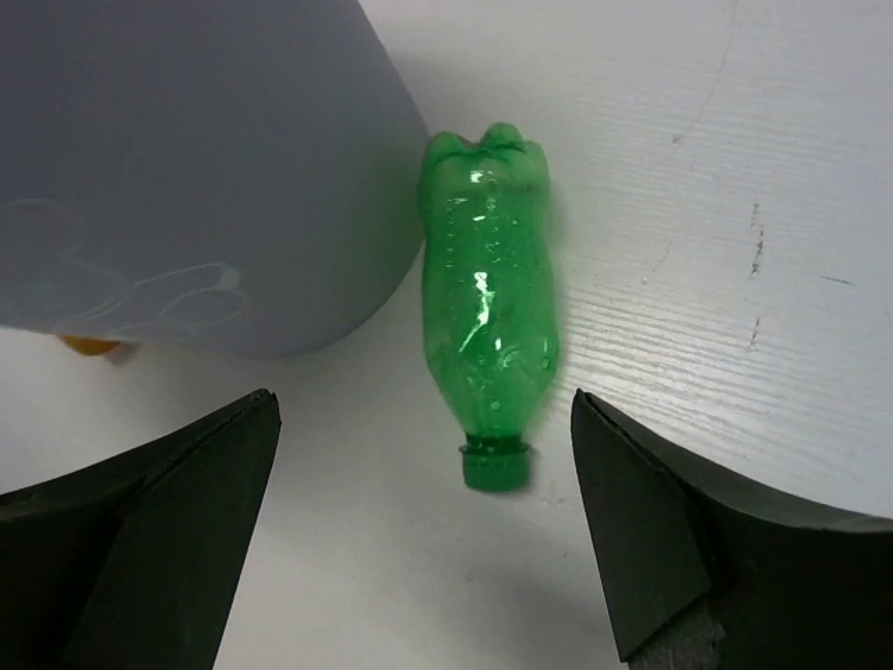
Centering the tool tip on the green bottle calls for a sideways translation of 24 millimetres right.
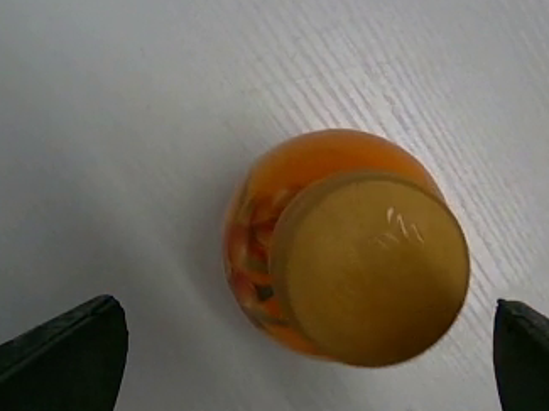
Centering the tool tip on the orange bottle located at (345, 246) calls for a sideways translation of 8 millimetres right.
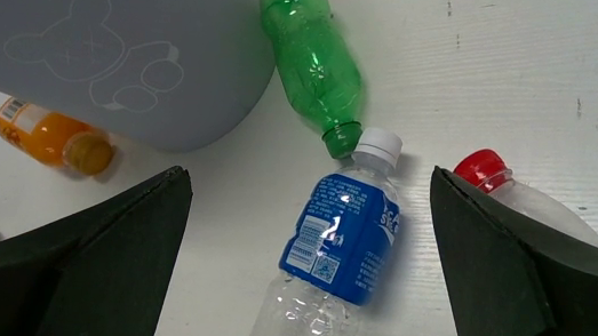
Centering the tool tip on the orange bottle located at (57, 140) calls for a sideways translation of 269 millimetres left.
